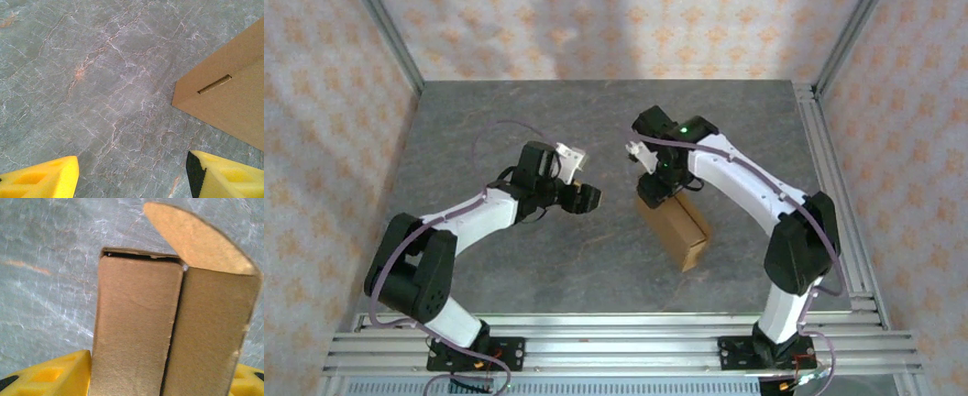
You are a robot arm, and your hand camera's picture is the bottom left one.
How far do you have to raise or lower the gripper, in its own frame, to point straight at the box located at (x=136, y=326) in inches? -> 1.1 in up.
